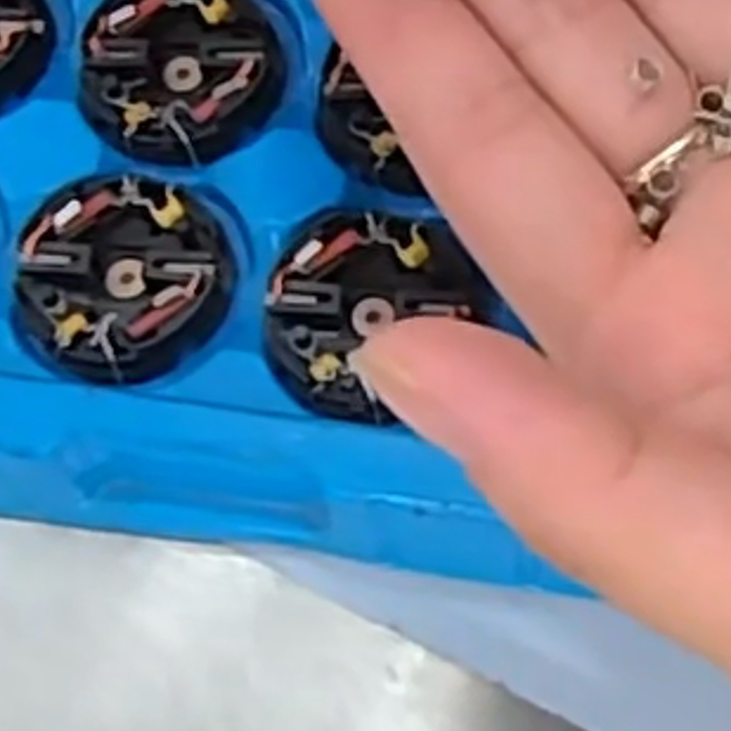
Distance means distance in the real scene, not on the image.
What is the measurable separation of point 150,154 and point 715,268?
10.4cm

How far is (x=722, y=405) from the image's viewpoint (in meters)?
0.159

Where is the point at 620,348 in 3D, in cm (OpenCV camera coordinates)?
(3.0, -0.2, 16.6)

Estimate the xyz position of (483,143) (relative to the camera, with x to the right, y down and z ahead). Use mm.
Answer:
(15, -28, 175)

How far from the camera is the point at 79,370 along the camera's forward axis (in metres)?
0.220

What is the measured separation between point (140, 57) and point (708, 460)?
0.425ft

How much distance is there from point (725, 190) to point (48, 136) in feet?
0.380

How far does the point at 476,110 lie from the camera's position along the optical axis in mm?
176

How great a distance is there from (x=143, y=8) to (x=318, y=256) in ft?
0.179

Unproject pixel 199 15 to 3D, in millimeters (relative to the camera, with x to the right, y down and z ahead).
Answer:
(-27, -58, 239)

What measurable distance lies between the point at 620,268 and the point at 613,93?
0.96 inches

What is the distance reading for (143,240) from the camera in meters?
0.227

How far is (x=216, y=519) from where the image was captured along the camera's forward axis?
0.218 meters

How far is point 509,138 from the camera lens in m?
0.175

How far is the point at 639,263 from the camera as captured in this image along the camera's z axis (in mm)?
170

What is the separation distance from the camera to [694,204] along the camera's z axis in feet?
0.565

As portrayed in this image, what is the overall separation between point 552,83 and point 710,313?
0.122 feet

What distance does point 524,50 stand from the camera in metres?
0.179
